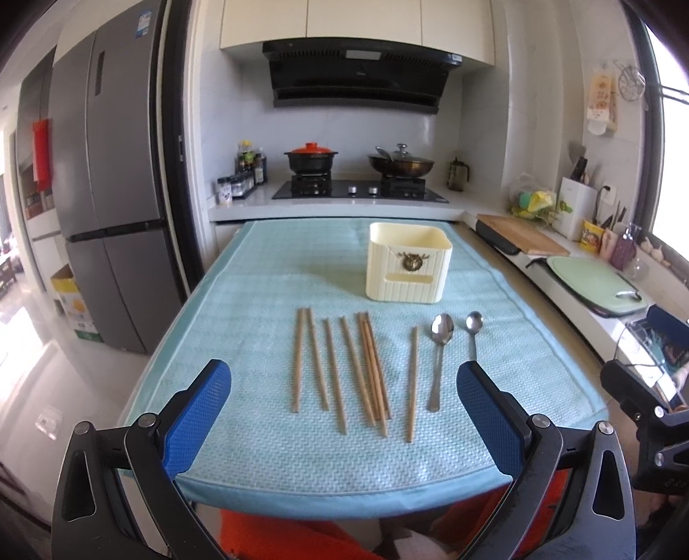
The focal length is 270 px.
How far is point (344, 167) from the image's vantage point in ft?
4.72

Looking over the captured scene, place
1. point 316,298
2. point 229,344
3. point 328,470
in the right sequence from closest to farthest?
point 328,470 → point 229,344 → point 316,298

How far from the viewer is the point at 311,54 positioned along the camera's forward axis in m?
0.90

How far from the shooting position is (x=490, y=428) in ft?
0.24

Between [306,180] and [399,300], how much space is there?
2.765 ft

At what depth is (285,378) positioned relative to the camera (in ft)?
1.21

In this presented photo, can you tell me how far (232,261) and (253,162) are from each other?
827 millimetres

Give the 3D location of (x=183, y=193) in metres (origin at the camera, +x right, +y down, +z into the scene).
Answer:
(-0.587, -0.319, 0.830)

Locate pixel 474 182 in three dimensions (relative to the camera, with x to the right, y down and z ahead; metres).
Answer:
(0.693, -0.523, 1.260)

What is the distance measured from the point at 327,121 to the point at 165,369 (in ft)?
4.59

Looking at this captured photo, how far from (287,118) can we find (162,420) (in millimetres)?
1543

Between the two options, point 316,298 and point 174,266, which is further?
point 174,266

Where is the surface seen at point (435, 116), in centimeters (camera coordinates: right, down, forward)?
(52.4, -94.5, 129.5)

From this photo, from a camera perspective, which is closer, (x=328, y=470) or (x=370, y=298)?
(x=328, y=470)

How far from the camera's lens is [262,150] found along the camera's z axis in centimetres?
132.9

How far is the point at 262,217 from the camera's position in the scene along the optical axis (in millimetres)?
977

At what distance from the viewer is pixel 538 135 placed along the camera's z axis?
87.6cm

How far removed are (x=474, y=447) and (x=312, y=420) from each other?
8.34 inches

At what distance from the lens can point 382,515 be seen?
0.21m

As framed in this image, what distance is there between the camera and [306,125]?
1.30 meters

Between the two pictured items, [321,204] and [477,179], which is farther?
[477,179]

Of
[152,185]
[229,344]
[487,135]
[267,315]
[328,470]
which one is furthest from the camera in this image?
[487,135]

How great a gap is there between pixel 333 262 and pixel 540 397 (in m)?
0.55
